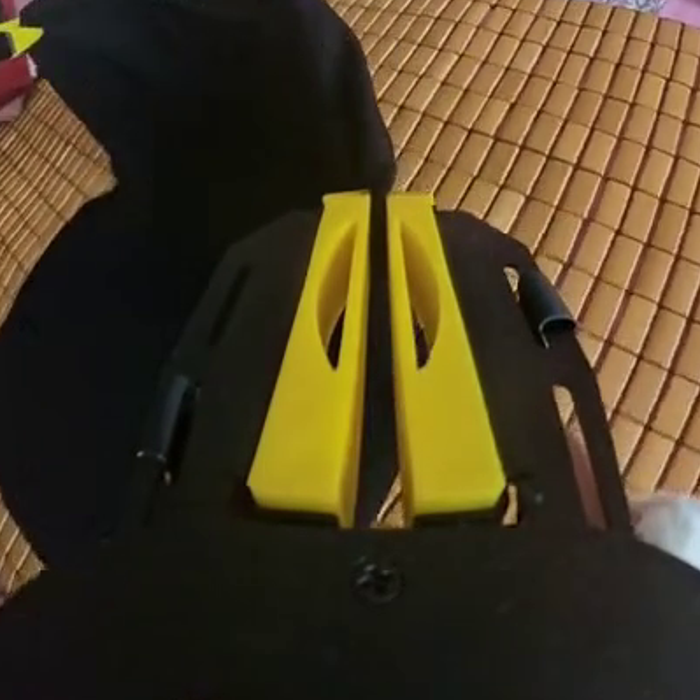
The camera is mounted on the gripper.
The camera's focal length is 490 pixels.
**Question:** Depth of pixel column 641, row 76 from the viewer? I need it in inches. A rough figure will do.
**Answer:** That's 13 in.

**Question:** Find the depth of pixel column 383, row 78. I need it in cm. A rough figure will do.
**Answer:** Depth: 40 cm.

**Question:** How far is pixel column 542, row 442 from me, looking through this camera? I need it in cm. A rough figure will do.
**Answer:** Close to 7 cm.

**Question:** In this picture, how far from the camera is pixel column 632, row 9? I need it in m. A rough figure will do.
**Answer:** Its depth is about 0.33 m.

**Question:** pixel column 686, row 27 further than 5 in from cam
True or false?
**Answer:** true

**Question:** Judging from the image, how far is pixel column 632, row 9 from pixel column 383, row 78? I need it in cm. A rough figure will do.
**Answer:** Somewhere around 26 cm.

